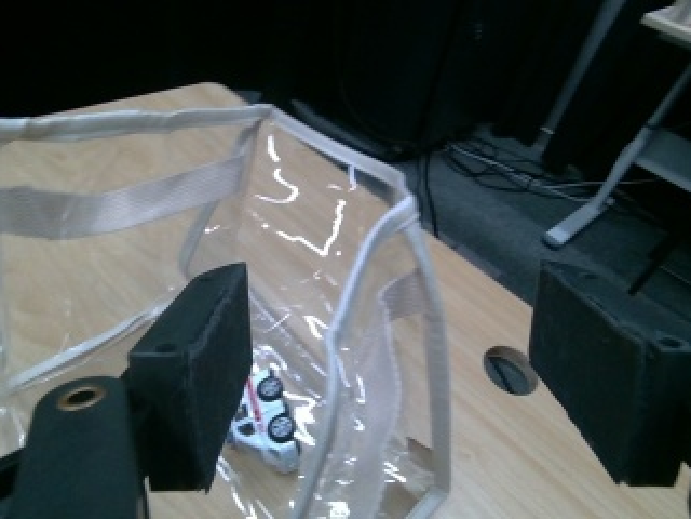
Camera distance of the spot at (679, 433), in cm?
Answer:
around 6.7 centimetres
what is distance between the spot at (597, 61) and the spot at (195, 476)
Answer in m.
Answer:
around 1.925 metres
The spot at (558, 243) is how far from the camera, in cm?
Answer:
around 151.8 centimetres
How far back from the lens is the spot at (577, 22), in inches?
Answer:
around 65.4 inches
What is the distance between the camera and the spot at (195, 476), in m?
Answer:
around 0.070 metres
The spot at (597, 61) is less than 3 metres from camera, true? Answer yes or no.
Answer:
yes
